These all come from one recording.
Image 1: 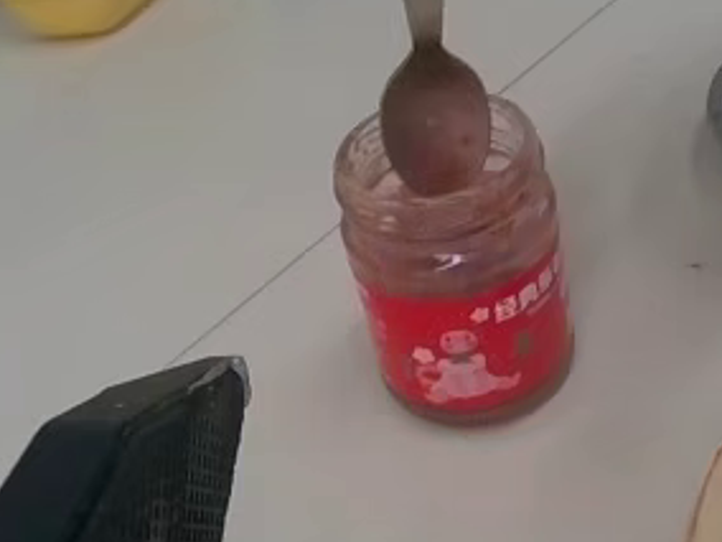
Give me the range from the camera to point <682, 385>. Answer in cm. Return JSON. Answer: {"result_cm": 27.5}
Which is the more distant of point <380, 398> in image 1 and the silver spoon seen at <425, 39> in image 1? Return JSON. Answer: {"result": "point <380, 398> in image 1"}
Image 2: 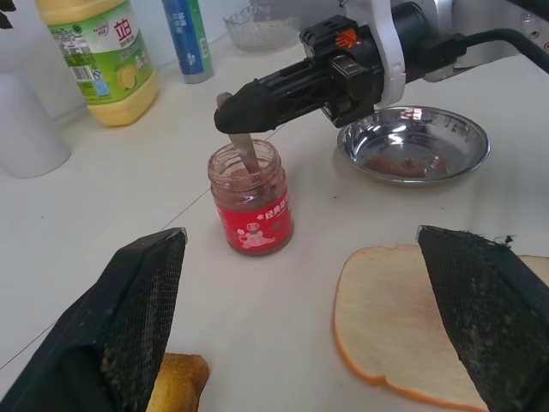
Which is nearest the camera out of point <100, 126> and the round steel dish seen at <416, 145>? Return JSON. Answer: {"result": "round steel dish seen at <416, 145>"}
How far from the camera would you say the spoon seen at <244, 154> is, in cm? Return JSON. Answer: {"result_cm": 24.2}
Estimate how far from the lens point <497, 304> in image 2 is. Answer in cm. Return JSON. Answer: {"result_cm": 6.7}
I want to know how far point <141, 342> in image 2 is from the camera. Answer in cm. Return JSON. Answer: {"result_cm": 6.8}
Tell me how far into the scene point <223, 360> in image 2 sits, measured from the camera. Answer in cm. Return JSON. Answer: {"result_cm": 21.4}
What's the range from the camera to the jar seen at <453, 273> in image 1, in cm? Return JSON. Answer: {"result_cm": 24.5}
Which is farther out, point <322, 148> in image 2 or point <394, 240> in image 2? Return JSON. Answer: {"result": "point <322, 148> in image 2"}
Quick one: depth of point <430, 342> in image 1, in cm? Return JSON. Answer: {"result_cm": 25.8}
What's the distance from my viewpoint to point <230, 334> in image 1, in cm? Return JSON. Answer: {"result_cm": 33.6}
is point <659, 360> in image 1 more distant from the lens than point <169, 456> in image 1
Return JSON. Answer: {"result": true}
